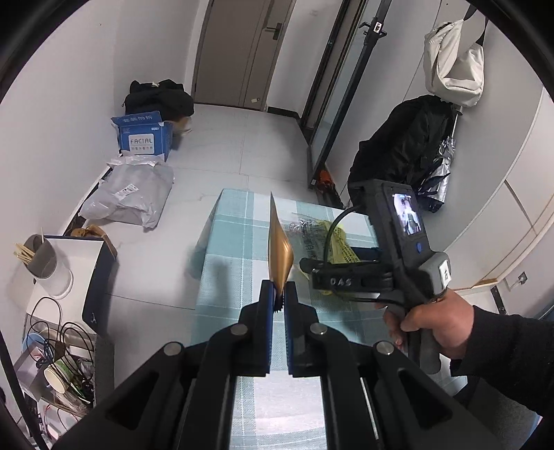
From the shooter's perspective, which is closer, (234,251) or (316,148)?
(234,251)

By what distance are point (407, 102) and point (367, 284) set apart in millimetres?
615

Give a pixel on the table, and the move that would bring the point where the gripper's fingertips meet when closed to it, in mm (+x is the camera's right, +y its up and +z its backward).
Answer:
[235,277], offset (-49, -15, -121)

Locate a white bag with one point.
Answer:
(454, 66)

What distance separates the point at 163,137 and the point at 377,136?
102.0 cm

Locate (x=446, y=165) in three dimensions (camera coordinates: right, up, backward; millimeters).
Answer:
(454, 189, -411)

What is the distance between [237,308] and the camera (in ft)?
0.744

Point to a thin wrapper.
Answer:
(279, 251)

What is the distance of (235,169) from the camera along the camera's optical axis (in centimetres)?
116.8

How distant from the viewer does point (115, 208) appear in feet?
2.063

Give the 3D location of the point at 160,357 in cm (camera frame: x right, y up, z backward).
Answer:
(-3.8, -3.9, -5.3)

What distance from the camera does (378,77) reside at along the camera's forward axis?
27.69 inches

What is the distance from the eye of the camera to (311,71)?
172.8cm

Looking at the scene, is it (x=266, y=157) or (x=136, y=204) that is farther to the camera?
(x=266, y=157)

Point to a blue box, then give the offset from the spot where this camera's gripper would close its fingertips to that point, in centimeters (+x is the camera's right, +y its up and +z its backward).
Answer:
(144, 137), offset (-70.1, 56.0, -75.1)

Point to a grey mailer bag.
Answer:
(132,194)

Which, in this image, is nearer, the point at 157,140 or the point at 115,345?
the point at 115,345

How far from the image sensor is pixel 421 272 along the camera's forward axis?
0.149 m

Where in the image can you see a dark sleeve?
(509, 350)

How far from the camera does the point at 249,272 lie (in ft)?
0.858

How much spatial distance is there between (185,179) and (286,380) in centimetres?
104.5

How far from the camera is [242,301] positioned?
9.22 inches

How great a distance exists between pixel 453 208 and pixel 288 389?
58.5 cm
